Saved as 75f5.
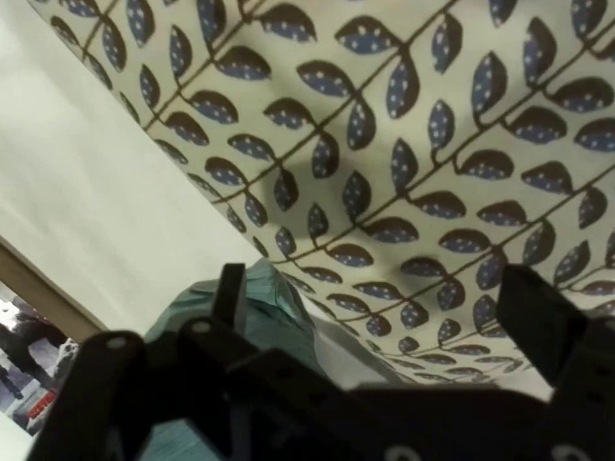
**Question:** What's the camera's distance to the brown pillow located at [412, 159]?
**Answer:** 17.9 centimeters

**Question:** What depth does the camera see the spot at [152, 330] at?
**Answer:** 35.1 centimeters

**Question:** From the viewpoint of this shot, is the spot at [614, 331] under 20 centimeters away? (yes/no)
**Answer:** yes

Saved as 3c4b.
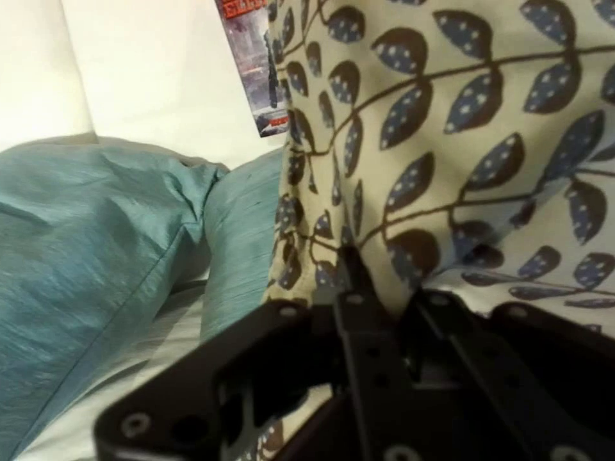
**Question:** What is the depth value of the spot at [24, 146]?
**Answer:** 60.4 centimeters

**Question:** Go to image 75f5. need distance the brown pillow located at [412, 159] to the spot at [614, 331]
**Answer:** 8.8 centimeters

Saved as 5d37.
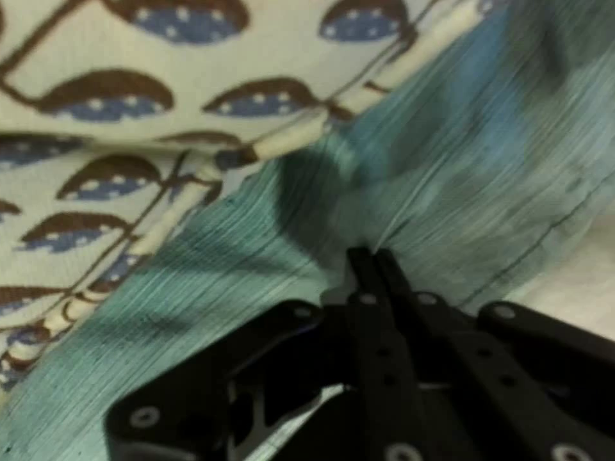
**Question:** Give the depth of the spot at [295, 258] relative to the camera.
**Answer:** 16.1 centimeters

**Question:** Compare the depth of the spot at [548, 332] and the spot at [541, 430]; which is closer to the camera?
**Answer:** the spot at [541, 430]

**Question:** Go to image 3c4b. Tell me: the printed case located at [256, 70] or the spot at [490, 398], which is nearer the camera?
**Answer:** the spot at [490, 398]

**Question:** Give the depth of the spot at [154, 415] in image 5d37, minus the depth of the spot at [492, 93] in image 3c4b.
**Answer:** -3.3 centimeters

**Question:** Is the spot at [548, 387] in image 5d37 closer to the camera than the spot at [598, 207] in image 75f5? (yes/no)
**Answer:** yes

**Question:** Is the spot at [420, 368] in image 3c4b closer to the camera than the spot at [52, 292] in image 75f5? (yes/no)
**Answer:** yes

